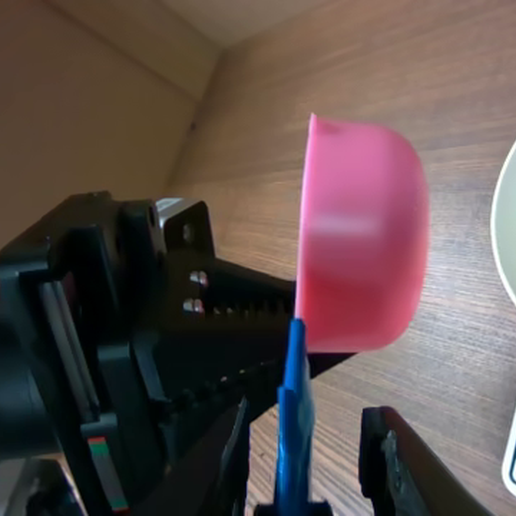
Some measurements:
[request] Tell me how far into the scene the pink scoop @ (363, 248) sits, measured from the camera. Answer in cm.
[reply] 12.1 centimeters.
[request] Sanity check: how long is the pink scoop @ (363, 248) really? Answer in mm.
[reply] 65 millimeters.
